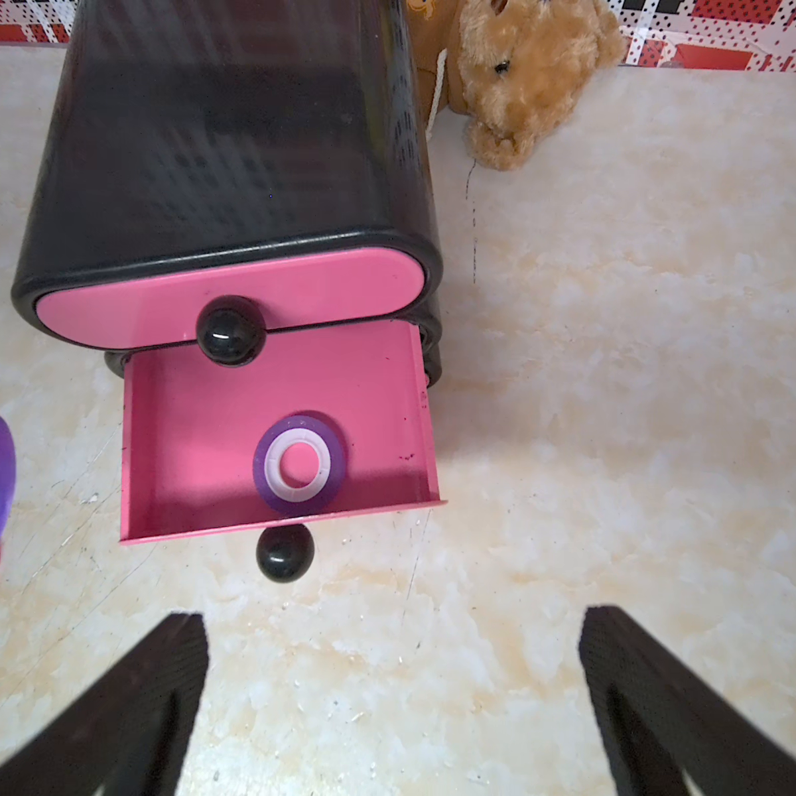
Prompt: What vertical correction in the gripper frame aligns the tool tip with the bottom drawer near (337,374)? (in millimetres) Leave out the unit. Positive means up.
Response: -28

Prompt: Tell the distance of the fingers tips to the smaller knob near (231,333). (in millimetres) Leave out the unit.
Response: 141

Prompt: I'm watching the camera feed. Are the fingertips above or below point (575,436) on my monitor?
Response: below

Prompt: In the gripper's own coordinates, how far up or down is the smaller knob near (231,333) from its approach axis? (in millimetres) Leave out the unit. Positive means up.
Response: 22

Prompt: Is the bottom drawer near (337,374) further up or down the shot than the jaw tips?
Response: up

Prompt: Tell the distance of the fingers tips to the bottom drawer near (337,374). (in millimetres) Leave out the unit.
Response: 196

